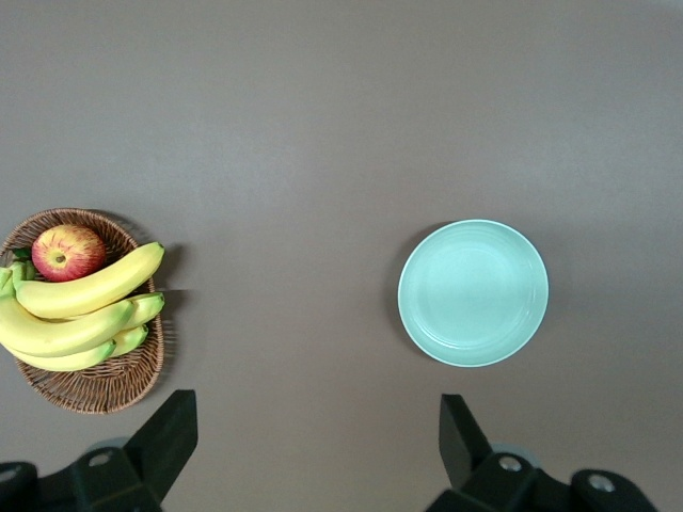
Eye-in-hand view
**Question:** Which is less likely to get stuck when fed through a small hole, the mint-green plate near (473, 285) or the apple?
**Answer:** the apple

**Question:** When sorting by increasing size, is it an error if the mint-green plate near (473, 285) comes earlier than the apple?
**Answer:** yes

